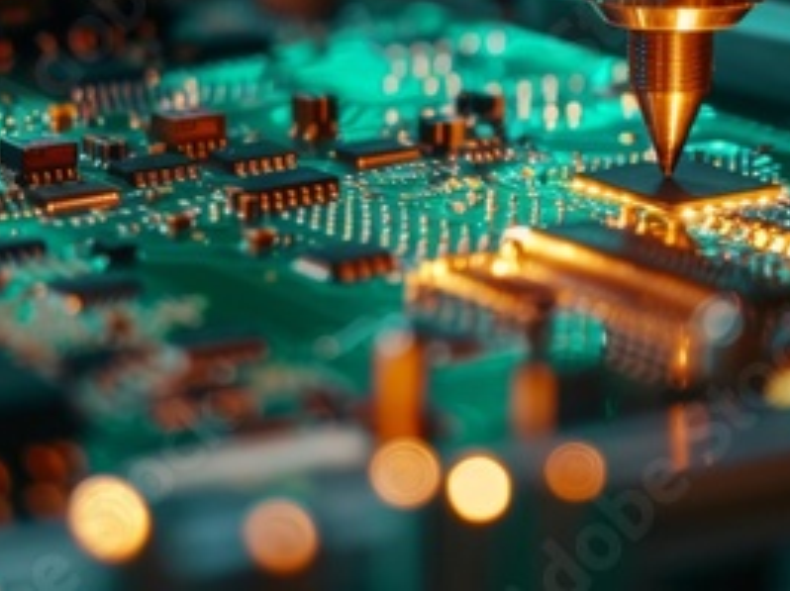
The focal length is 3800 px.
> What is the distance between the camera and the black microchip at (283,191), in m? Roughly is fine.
0.34 m.
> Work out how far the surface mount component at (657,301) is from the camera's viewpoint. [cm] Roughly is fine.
31 cm.
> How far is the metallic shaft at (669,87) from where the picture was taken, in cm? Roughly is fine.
34 cm.
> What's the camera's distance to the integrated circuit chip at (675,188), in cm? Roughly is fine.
34 cm.
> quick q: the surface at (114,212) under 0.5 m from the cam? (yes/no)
Yes.
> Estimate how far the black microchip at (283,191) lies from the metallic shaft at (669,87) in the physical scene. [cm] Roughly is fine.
4 cm.
